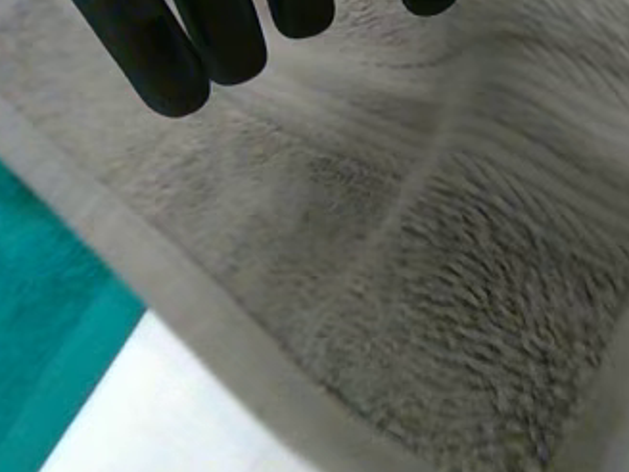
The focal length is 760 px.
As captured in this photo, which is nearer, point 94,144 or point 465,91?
point 465,91

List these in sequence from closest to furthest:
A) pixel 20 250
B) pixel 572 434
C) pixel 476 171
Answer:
pixel 572 434 → pixel 476 171 → pixel 20 250

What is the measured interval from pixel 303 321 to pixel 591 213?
8.5 centimetres

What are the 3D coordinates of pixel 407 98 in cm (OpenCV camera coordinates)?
(3.1, -4.5, 24.5)

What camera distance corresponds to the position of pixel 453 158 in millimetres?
225

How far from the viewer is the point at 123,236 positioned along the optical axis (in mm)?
263

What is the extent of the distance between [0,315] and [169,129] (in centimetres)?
8.6

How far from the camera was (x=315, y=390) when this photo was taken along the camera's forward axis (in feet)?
0.667

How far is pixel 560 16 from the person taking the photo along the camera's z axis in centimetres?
23.5

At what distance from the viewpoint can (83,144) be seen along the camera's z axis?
0.301 metres

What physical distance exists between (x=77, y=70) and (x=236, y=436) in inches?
7.74

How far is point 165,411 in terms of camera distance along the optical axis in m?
0.219

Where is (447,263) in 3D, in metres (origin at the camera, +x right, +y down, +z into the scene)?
(0.037, 0.008, 0.207)

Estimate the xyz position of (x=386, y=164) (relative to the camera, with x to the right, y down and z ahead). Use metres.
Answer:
(0.023, -0.023, 0.234)

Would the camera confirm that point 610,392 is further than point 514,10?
No

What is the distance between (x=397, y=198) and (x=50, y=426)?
12.1 centimetres

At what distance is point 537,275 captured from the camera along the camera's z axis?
0.194 meters

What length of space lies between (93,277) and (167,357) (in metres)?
0.047

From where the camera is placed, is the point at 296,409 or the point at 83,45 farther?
the point at 83,45

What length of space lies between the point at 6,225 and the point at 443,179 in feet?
0.546

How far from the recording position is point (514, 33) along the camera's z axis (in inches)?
9.44

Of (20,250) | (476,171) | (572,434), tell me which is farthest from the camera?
(20,250)

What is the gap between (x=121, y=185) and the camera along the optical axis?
27.8cm
